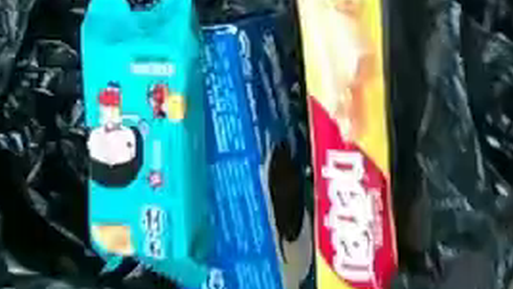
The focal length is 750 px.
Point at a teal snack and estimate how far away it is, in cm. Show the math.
Position in the image: (142, 56)
Opposite edges: (139, 10), (151, 266)
Apparent span = √((151 - 139)² + (266 - 10)²) = 256 px
Real span ≈ 11.0 cm
Distance from the camera = focal length · real span / apparent span = 750 · 11.0 / 256 = 32.2 cm
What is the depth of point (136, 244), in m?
0.317
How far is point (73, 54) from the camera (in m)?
0.401
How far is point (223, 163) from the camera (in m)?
0.341
